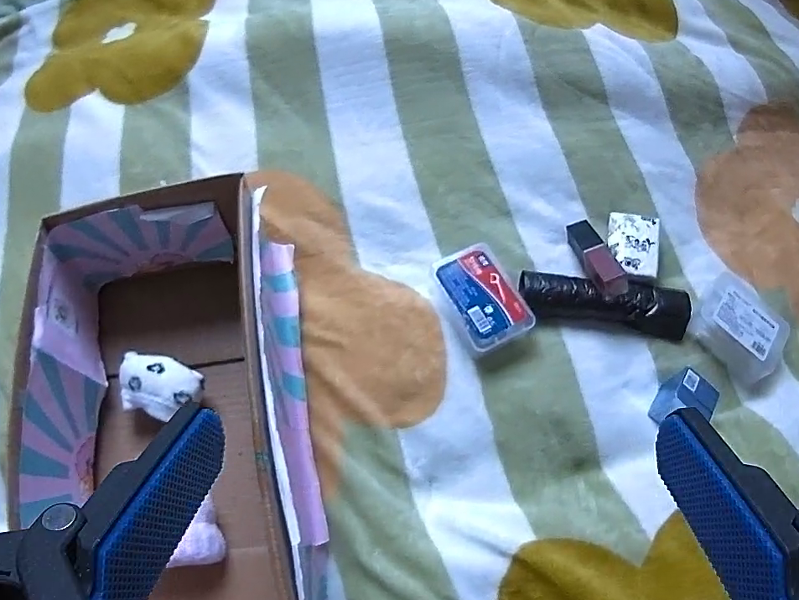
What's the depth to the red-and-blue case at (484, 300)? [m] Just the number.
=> 0.379
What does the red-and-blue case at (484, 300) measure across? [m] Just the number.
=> 0.048
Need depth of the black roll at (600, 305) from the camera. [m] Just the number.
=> 0.394
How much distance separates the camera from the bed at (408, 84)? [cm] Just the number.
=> 47.9
